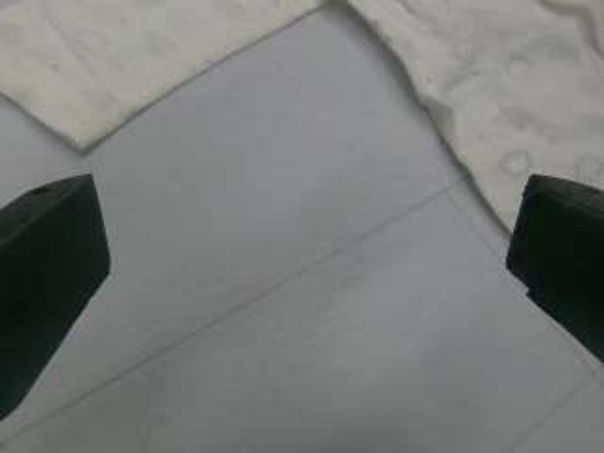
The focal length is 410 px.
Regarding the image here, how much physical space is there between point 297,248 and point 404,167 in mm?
66

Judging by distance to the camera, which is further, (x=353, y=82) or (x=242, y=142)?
(x=353, y=82)

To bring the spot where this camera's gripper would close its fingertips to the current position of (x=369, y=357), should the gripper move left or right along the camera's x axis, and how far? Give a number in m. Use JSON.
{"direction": "right", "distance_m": 0.026}

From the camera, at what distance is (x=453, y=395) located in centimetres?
15.3

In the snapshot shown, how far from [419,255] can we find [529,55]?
140mm

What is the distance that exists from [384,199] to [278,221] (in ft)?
0.159

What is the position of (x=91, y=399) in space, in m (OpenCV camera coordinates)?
(-0.071, 0.058, 0.133)

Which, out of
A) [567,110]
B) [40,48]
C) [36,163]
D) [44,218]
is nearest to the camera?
[44,218]

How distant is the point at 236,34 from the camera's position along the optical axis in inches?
8.26

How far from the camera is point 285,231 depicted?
16.9cm

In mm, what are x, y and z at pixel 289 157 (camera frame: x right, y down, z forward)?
(-6, -31, 185)

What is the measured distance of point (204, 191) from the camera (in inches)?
6.74

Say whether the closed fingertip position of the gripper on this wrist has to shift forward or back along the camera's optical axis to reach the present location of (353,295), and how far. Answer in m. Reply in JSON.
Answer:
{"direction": "forward", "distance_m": 0.055}

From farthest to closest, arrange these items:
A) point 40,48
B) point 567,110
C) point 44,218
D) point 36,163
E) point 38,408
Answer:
point 567,110
point 40,48
point 36,163
point 38,408
point 44,218

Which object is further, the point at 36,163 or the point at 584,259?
the point at 36,163

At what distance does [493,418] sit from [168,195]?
15.1 cm

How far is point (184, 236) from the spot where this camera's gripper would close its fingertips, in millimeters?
71

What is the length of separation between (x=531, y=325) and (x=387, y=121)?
10.9cm

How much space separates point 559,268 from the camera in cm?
7.6

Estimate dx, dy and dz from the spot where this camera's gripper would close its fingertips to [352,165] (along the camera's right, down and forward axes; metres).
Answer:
(0.024, -0.023, 0.080)

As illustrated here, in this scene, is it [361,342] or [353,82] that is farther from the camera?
[353,82]

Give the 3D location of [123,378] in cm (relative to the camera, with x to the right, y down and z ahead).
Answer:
(-6.2, 5.2, 13.7)

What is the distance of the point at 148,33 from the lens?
0.660ft

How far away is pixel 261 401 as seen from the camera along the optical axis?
0.466 feet

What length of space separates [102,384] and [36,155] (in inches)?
3.90

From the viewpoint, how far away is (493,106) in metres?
0.210

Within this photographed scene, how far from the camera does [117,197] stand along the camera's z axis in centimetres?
16.4
